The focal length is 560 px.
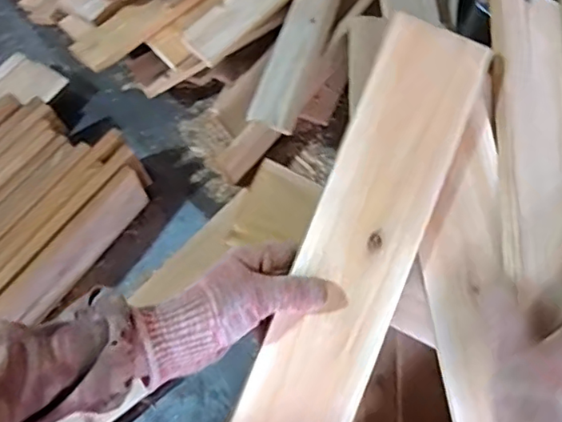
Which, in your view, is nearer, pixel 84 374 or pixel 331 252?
pixel 84 374

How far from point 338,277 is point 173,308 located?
12.9 cm

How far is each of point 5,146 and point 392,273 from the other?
500mm

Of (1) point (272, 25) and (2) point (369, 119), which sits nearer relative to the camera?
(2) point (369, 119)

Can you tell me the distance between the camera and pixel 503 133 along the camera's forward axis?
18.68 inches

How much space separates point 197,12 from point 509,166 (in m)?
0.478

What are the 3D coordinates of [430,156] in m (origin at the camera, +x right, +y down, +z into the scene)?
(0.125, -0.045, 0.455)

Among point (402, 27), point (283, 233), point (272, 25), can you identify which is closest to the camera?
point (402, 27)

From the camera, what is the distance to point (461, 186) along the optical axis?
0.464 metres

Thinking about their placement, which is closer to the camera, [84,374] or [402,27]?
[84,374]

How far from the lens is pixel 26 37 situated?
2.941ft

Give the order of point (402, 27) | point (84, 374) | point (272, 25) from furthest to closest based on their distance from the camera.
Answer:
point (272, 25) → point (402, 27) → point (84, 374)

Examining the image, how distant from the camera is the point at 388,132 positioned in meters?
0.453

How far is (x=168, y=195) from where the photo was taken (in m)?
0.775

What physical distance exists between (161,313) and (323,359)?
13.3 centimetres

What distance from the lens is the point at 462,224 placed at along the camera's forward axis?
1.521ft

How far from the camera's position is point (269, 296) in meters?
0.432

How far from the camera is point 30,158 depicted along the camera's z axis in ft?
2.280

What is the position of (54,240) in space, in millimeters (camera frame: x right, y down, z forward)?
(-249, 31, 660)

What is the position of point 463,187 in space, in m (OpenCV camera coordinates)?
(0.156, -0.020, 0.465)

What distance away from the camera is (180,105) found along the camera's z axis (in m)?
0.815

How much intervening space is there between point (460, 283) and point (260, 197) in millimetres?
196
